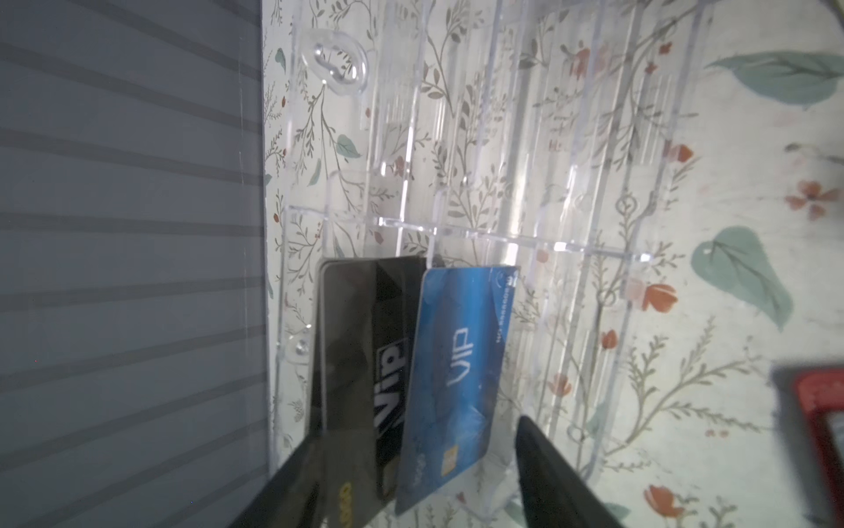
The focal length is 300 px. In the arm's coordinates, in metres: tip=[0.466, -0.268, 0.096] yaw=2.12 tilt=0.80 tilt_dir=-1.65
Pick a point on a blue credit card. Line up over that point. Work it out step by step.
Blue credit card: pixel (457, 365)
Going straight down, the gripper lands at: (450, 411)
Error right in the image ≈ 0.001 m
Error up in the image ≈ 0.015 m
Image right, in the arm's axes = (cos(yaw), sin(yaw)) = (cos(2.12), sin(2.12)) = (-0.522, 0.853)
Image up, in the arm's axes = (-sin(yaw), cos(yaw)) = (-0.853, -0.522)
Move = error right · image right + error up · image up = 0.001 · (-0.522, 0.853) + 0.015 · (-0.853, -0.522) = (-0.013, -0.007) m
Goal = tip + move = (0.466, -0.268) + (-0.013, -0.007) = (0.453, -0.275) m
Length of the move = √((-0.013)² + (-0.007)²) = 0.015 m
Lined up to begin with (within 0.02 m)? 0.015 < 0.02, so yes
